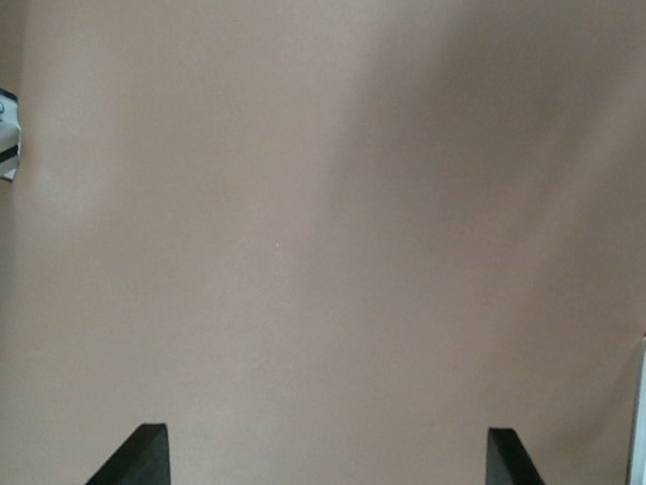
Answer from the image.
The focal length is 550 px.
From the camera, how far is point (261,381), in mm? 559
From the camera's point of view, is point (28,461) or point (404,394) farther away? point (28,461)
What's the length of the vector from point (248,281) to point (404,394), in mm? 189
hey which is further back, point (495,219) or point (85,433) point (85,433)
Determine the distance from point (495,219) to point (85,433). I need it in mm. 519
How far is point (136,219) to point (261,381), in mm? 201
